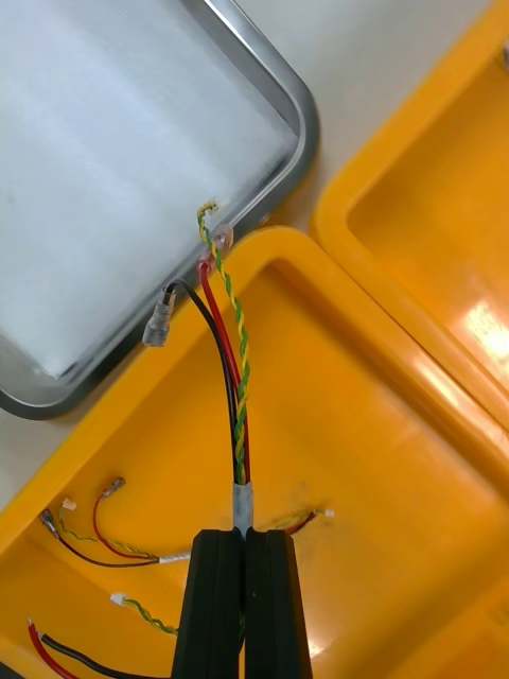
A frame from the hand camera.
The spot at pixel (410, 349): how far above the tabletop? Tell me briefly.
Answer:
It's 6.6cm up.
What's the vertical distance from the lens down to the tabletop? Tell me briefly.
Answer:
The camera is at 27.1cm.
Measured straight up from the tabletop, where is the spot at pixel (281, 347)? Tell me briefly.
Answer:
Its height is 0.0cm.
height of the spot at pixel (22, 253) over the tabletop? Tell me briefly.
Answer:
It's 0.0cm up.
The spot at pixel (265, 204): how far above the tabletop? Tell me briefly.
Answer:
Its height is 2.8cm.
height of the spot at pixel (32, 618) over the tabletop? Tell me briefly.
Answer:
Its height is 4.0cm.
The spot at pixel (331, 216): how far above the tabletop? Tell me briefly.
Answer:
Its height is 6.5cm.
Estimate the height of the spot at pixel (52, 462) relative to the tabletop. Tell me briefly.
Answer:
Its height is 6.1cm.
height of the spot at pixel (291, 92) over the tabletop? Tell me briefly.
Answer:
Its height is 3.1cm.
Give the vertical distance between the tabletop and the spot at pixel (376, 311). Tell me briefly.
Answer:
It's 6.5cm up.
